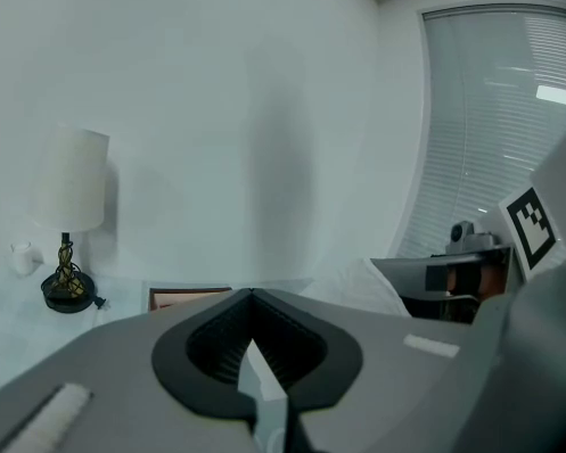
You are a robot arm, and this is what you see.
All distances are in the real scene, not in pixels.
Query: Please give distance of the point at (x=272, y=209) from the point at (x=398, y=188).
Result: 51.4 cm
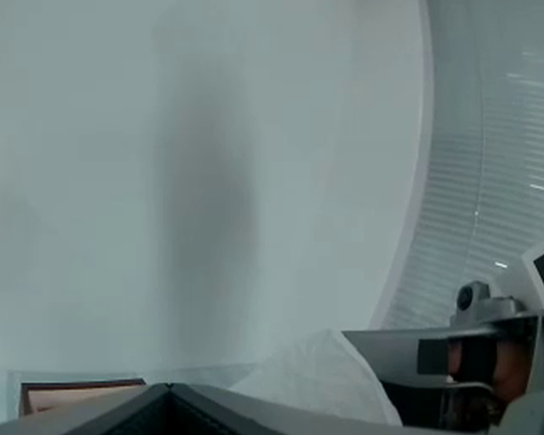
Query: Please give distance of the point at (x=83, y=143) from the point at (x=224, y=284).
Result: 45.5 cm
